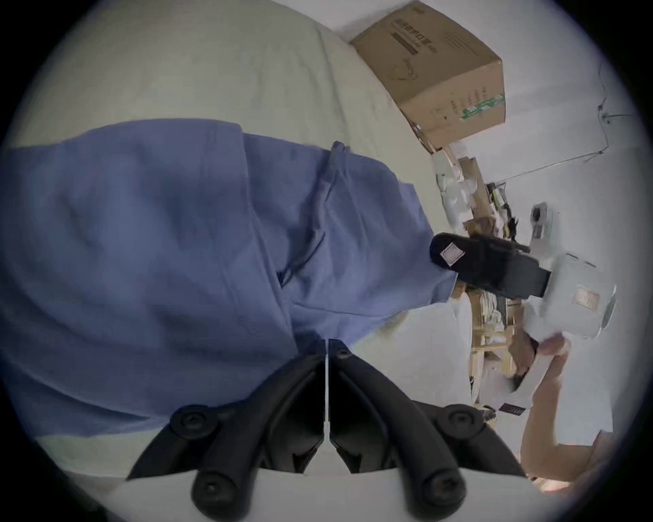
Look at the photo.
The camera sees pixel (319, 186) at a depth of 14 cm.
The estimated distance from pixel (236, 321) to pixel (484, 219) is 180 cm.
Between pixel (484, 219) and pixel (423, 197), the object deeper in the scene is pixel (484, 219).
